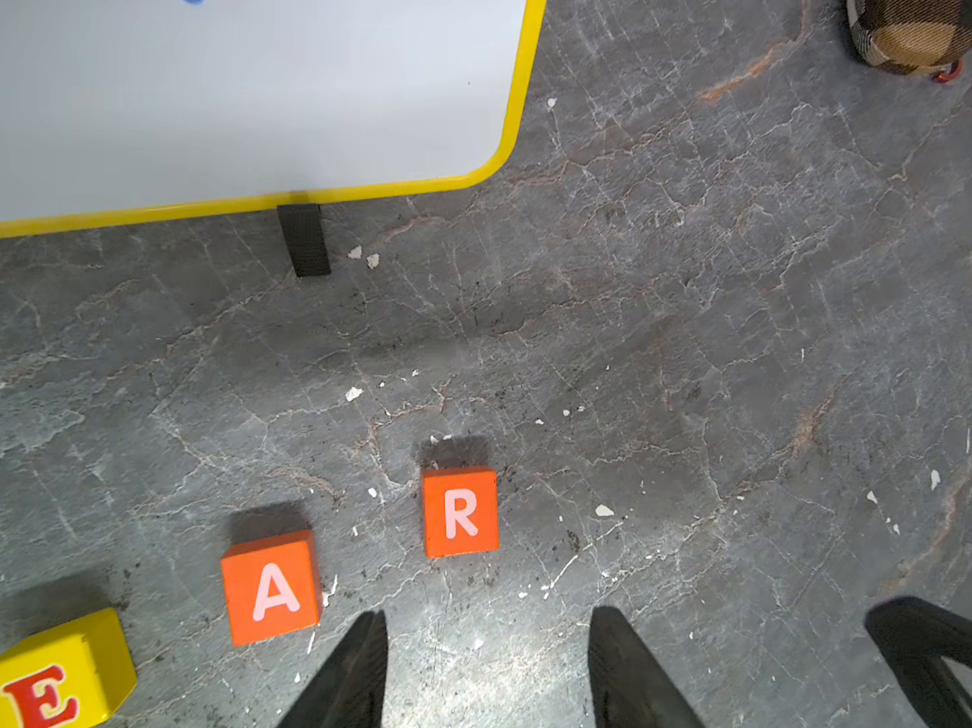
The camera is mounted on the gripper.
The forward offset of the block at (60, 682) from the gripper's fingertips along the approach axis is 1.0 inches.
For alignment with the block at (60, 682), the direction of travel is left.
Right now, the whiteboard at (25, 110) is 6.6 inches from the gripper tips.
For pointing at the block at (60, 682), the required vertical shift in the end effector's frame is down.
